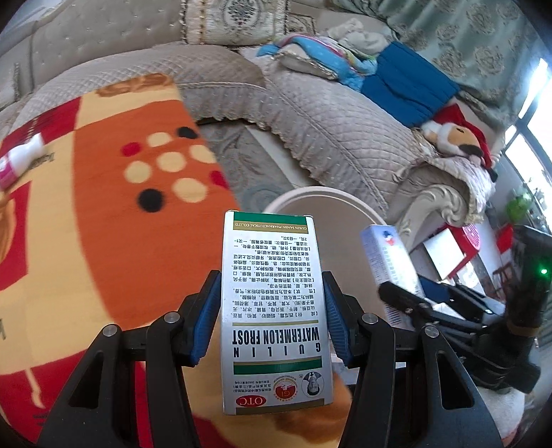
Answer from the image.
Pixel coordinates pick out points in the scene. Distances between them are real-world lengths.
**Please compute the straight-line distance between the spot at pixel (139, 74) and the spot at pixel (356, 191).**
0.993 m

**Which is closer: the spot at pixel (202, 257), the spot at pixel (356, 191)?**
The spot at pixel (202, 257) is nearer.

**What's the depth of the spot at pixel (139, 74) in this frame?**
That's 0.634 m.

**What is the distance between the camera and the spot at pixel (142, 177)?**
About 0.201 m from the camera.

